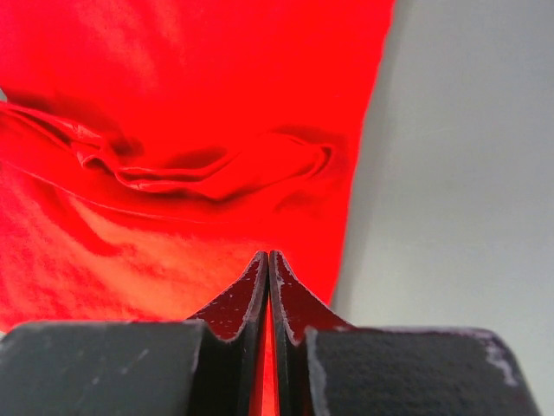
Verify: the point at (409, 32) has smaller depth from the camera than the point at (34, 120). Write 1 for yes and 0 for no.
Answer: 1
Verify: the point at (284, 61) has smaller depth from the camera than the point at (111, 126). Write 1 for yes and 0 for no.
Answer: 1
Verify: the point at (234, 323) has smaller depth from the camera than the point at (324, 63). Write 1 for yes and 0 for no.
Answer: 1
Guess how far the point at (527, 350) is from the lens.
Answer: Its depth is about 18 cm.
